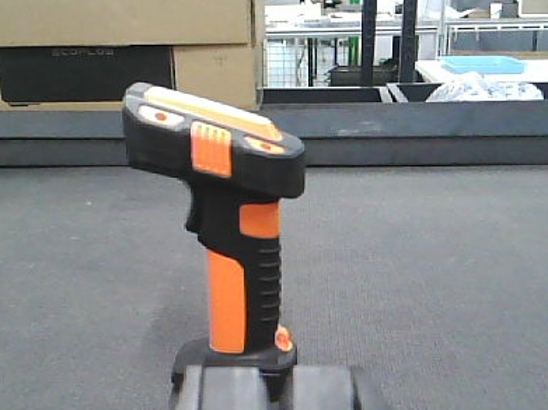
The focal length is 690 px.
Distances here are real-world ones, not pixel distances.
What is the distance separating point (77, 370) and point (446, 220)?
1.412ft

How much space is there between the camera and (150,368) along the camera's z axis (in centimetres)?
45.4

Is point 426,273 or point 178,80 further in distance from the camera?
point 178,80

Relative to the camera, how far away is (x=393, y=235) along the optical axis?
69.2cm

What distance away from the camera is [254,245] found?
39.6 cm

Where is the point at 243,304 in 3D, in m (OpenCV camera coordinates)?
(-0.018, 0.059, 0.406)

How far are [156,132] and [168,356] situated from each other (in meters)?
0.18

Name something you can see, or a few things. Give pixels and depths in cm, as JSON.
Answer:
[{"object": "scanner gun", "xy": [226, 231], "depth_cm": 39.3}, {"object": "larger cardboard box", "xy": [80, 21], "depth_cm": 95.8}]

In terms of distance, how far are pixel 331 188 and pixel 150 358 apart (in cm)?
43.9

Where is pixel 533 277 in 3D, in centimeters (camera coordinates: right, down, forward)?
(21.9, 6.2, 58.2)

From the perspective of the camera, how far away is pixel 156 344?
0.48m

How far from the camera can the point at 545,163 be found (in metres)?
0.94

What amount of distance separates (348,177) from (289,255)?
284 mm

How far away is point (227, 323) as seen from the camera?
410mm

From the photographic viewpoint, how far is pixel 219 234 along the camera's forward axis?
0.39 metres

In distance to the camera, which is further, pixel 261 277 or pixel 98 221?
pixel 98 221

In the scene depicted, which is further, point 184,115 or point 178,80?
point 178,80

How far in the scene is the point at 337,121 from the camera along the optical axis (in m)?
0.95
